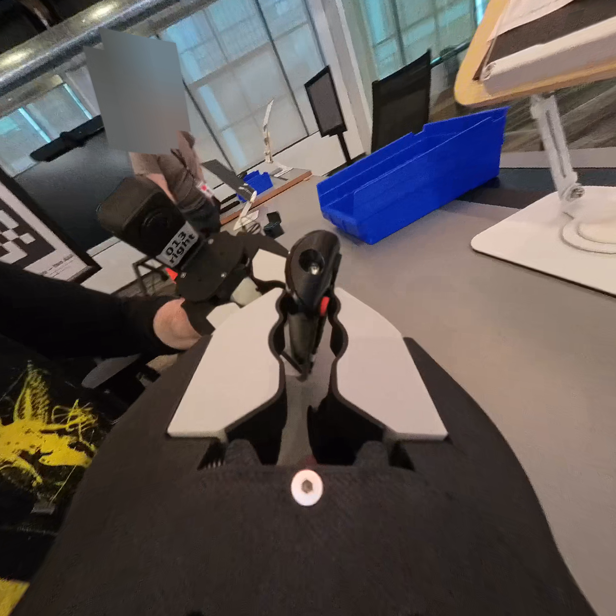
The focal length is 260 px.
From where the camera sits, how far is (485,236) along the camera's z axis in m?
0.343

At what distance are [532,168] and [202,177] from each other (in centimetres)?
147.6

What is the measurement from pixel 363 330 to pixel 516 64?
11.41 inches

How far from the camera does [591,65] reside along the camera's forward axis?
186 millimetres

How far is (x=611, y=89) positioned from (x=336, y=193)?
3.928 metres

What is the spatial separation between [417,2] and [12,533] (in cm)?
661.1

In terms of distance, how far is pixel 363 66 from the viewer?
4198mm

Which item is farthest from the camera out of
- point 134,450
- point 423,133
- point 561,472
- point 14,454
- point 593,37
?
point 423,133

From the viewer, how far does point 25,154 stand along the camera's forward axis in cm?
374.0

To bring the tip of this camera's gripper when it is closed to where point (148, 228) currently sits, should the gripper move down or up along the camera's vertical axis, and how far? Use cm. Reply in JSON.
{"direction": "up", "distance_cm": 4.7}

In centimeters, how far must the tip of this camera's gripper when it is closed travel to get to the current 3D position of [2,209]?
82.6

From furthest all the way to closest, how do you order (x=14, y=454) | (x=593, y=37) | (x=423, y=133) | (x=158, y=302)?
(x=423, y=133) > (x=158, y=302) > (x=14, y=454) > (x=593, y=37)

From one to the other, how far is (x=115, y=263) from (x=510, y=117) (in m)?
5.907

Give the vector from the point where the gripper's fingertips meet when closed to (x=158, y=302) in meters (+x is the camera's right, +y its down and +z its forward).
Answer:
(-0.233, 0.000, 0.258)

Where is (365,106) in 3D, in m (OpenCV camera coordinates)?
(0.971, -3.389, 4.357)

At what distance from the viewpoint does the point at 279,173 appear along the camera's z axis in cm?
241.4

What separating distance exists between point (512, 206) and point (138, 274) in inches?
167.10

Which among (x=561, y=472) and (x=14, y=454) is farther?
(x=14, y=454)

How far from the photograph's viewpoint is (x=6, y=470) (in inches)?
8.41

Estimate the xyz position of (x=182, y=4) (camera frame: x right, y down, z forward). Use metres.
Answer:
(-1.538, -3.731, 3.172)

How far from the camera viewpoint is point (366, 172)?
0.591m

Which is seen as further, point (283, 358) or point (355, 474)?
point (283, 358)

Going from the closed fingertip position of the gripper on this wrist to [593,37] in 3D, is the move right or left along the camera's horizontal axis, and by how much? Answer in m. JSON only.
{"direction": "right", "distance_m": 0.189}

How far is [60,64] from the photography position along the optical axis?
10.472 ft

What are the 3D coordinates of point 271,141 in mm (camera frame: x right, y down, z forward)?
(-644, -2968, 4610)

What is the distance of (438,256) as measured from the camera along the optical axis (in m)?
0.361

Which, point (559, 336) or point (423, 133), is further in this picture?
point (423, 133)
